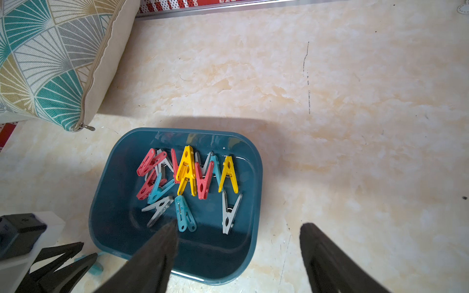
What's the approach distance from the fingertips to the blue clothespin at [186, 222] in centimetres? Answer in a sentence.
In the pointing direction, the distance still to close between the jaws and the blue clothespin at [186, 222] is 11.0 cm.
How far must the jaws travel forward to reach the level of the red clothespin at [147, 187] in centimetres? Answer in a sentence.
The approach-axis offset between the TCP and the red clothespin at [147, 187] is 16.2 cm.
How far away from the fingertips is the yellow clothespin at [186, 171] in centimetres? Answer in a sentence.
Right now, the yellow clothespin at [186, 171] is 19.2 cm from the gripper tips.
Left or right of the gripper: the red clothespin at [147, 187]? Answer in a sentence.
Measured against the claw, the red clothespin at [147, 187] lies left.
Relative to where the hand is now, is the blue clothespin at [186, 222] left or right? Answer in a sentence.
Measured against the claw, the blue clothespin at [186, 222] lies left.
